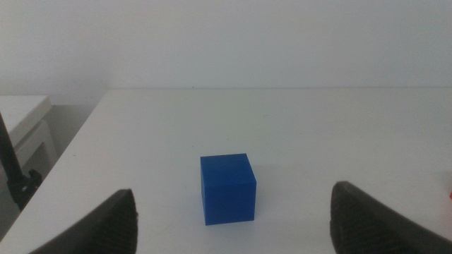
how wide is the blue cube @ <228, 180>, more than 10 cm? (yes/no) No
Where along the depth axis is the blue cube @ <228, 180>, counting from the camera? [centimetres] 31.1 cm
